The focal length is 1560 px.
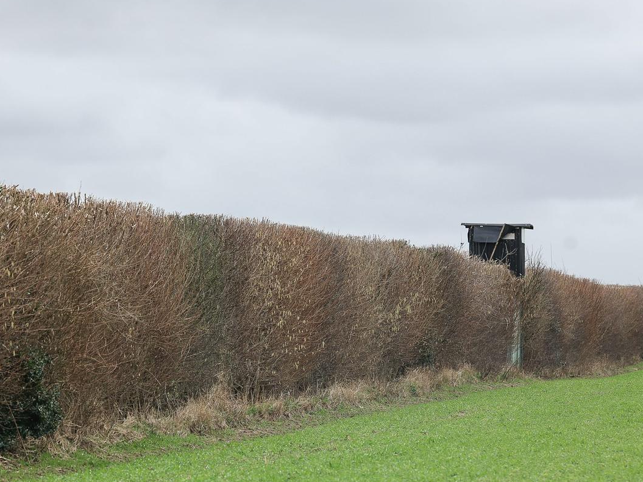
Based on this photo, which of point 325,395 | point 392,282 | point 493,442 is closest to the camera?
point 493,442

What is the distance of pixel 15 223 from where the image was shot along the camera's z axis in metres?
19.4

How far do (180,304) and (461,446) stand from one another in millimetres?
6516

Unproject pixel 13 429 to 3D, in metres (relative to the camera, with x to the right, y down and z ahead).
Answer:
(-3.84, 2.34, 19.44)

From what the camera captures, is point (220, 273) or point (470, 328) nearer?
point (220, 273)

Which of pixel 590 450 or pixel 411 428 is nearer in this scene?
pixel 590 450

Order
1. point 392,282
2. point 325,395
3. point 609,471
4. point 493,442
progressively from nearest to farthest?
point 609,471
point 493,442
point 325,395
point 392,282

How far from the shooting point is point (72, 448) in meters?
20.7

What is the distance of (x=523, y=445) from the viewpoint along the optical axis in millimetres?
22279

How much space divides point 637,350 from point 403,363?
3773 cm

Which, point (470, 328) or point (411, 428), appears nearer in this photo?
point (411, 428)

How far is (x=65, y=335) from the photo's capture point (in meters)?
20.9

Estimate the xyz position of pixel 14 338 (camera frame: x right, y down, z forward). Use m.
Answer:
(-3.78, 1.20, 19.26)

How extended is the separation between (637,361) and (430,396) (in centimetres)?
3744

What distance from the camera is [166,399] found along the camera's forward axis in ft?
85.9

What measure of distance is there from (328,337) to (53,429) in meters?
15.0

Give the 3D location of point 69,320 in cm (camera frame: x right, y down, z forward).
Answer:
(-337, 106, 2090)

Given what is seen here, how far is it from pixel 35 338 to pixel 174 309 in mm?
6173

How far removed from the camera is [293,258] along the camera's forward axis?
32.6 meters

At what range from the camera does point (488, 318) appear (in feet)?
162

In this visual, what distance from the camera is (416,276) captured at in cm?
4249

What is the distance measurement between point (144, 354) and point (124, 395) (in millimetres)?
815

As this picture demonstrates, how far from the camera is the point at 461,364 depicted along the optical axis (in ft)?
152
